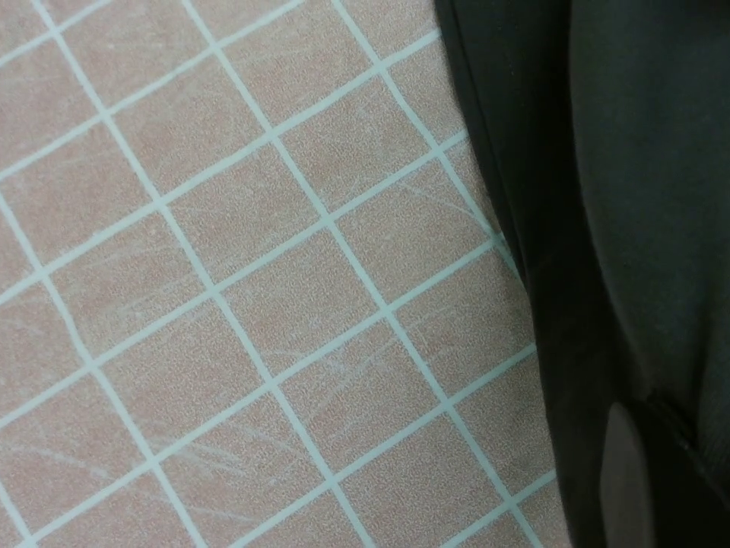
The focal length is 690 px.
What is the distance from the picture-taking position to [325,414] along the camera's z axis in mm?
244

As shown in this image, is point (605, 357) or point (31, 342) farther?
point (31, 342)

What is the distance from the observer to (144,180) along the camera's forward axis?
0.26 metres

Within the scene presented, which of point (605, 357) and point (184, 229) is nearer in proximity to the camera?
point (605, 357)

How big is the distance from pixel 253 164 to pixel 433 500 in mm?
138

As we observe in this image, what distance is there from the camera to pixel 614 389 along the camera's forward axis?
22.5 centimetres

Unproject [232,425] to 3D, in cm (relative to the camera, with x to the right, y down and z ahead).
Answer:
(-4.7, 5.3, 24.5)

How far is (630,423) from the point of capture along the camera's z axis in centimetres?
10.4

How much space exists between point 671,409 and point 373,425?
0.15 meters

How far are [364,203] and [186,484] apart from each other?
11.8 cm

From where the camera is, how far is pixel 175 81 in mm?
269

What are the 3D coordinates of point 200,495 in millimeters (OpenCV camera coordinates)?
(-57, 77, 242)

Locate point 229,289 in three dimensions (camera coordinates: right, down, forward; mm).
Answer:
(-49, 6, 253)

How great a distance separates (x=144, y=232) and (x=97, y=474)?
0.285 feet

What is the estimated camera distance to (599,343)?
0.23 meters

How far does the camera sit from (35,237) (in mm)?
261

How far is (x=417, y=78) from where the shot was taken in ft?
0.86

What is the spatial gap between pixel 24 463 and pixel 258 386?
3.31 inches

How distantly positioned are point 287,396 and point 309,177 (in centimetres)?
8.1

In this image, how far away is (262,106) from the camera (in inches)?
10.43
